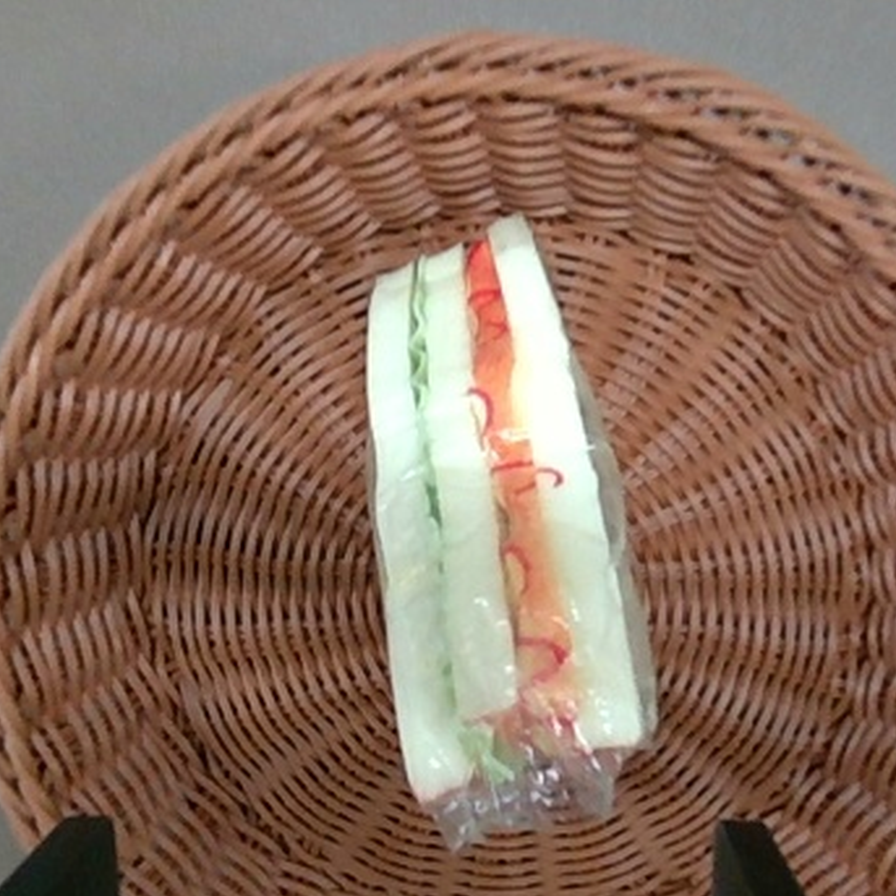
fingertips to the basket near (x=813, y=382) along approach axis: 5.8 in.
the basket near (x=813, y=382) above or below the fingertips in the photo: Above.
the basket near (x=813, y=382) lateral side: Right.
